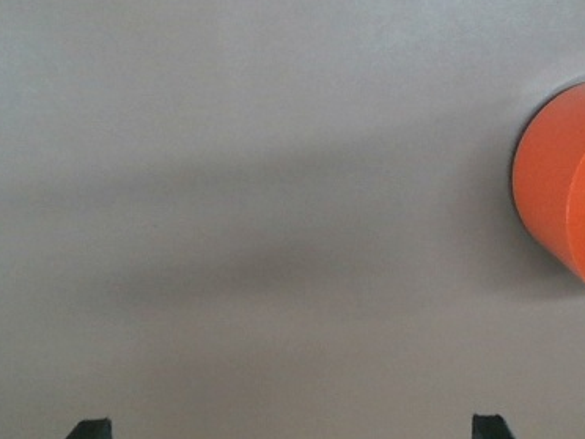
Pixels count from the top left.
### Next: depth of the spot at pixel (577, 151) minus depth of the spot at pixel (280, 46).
approximately -14.9 cm

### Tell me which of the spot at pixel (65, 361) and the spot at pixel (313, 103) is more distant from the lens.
the spot at pixel (65, 361)

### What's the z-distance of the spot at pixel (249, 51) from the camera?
approximately 58.9 cm

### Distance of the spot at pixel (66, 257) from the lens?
approximately 66.8 cm

